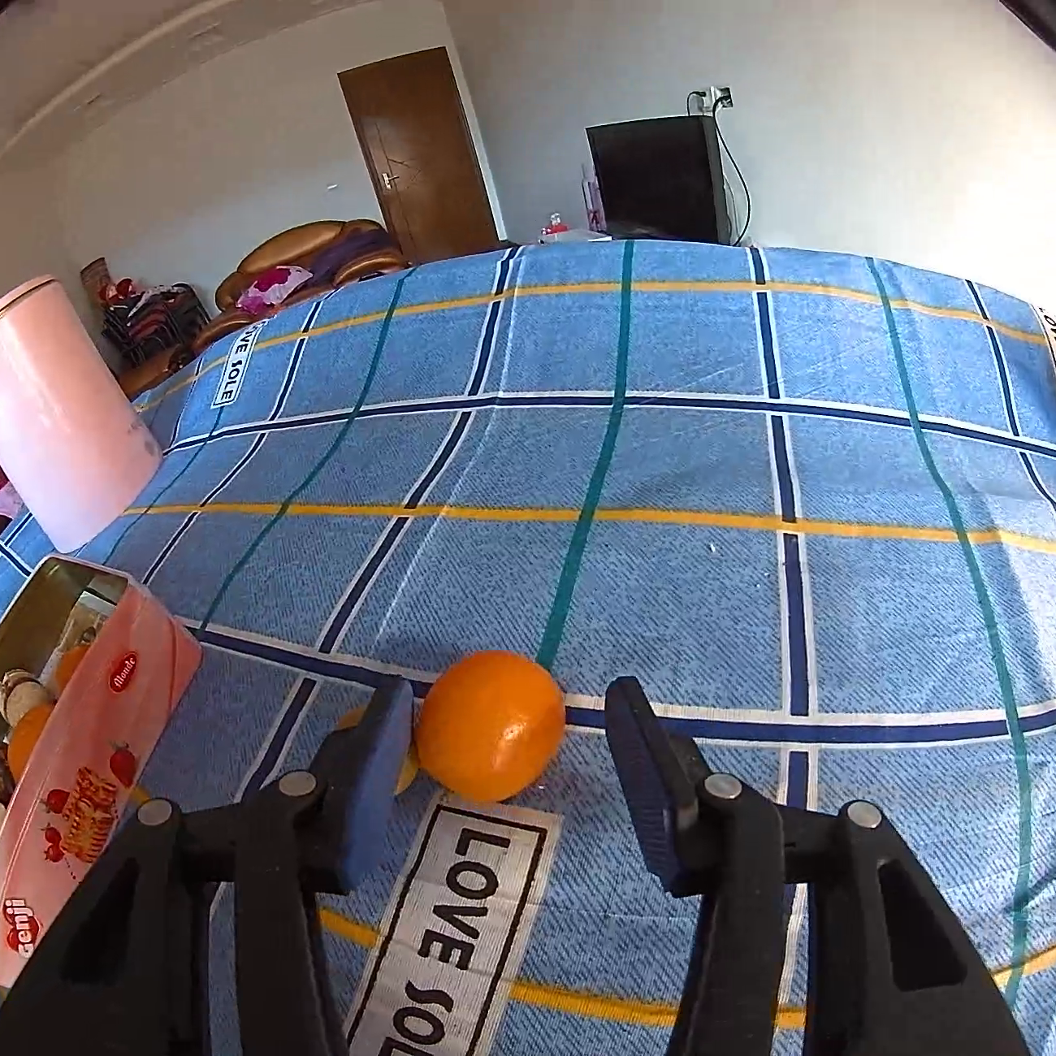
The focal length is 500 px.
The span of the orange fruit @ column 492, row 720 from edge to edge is 33 millimetres.
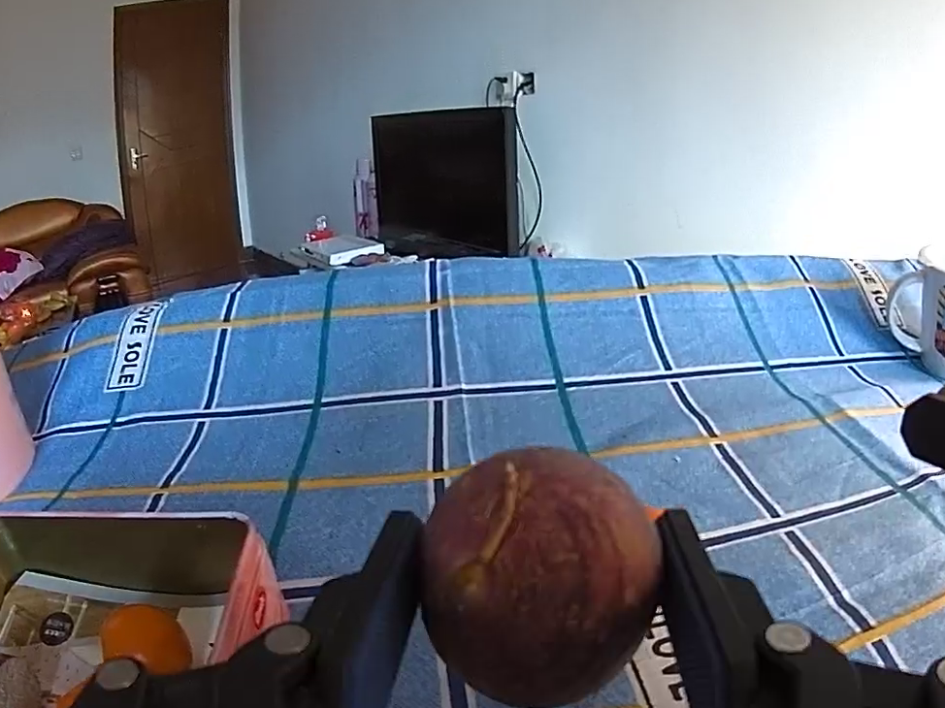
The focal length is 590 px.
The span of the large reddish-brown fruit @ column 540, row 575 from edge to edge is 40 millimetres.
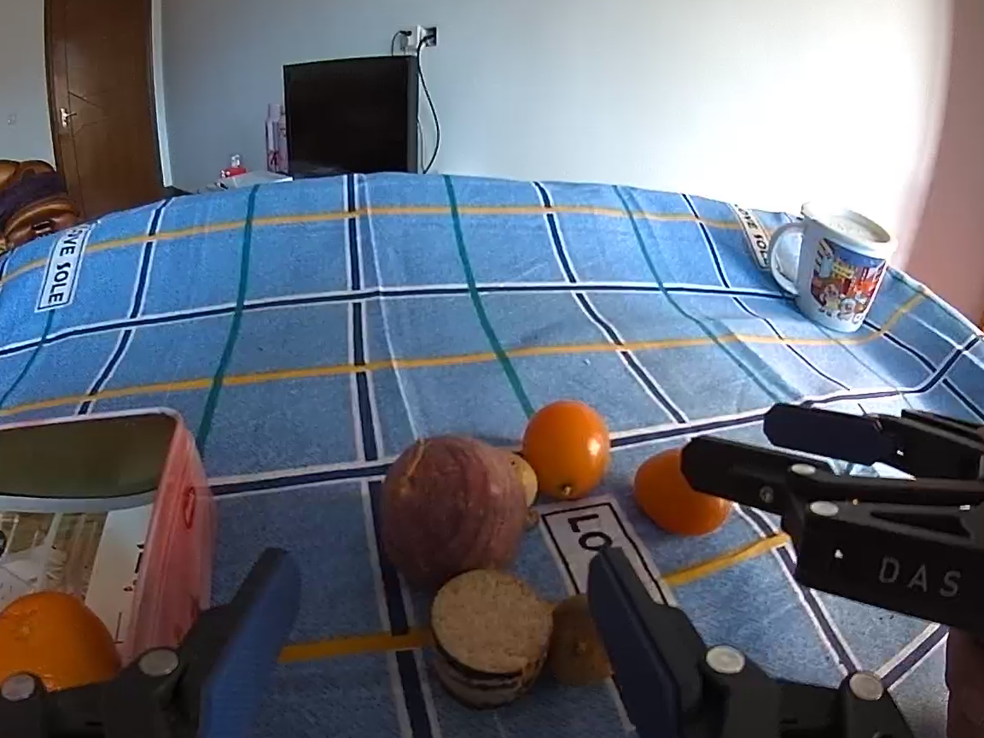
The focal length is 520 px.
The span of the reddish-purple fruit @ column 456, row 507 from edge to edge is 43 millimetres.
